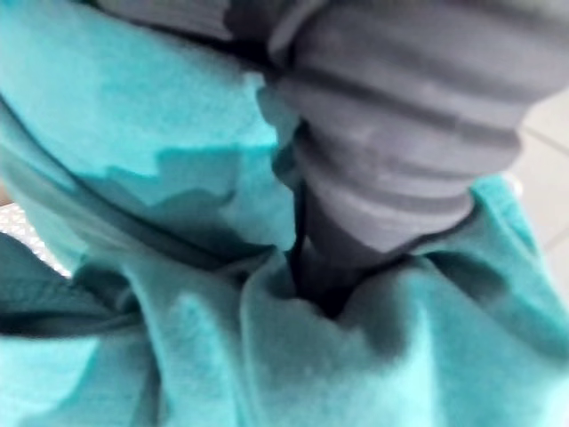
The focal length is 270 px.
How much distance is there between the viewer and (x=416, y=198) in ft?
0.204

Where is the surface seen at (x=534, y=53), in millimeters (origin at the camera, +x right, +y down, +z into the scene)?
(71, -49, 77)

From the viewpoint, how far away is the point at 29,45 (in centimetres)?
7.1

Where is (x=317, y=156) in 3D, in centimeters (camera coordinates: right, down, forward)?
(0.6, -1.6, 6.4)

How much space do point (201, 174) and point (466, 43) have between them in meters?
0.084

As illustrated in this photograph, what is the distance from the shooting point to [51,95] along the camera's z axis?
0.250 feet

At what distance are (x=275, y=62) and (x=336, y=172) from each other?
0.029 meters

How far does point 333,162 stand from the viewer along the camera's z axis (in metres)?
0.063

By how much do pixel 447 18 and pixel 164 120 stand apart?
0.273 ft

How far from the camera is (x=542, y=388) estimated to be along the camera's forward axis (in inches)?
2.53

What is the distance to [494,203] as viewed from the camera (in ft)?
0.238

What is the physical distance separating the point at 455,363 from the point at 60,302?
0.324 ft

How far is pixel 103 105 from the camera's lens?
0.243 ft

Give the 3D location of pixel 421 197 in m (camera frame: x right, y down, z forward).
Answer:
(0.030, -0.006, 0.062)

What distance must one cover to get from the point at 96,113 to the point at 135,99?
1.3 cm

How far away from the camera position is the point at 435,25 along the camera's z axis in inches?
3.00

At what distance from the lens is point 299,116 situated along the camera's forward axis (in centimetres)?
6.8

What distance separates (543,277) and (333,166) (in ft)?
0.204
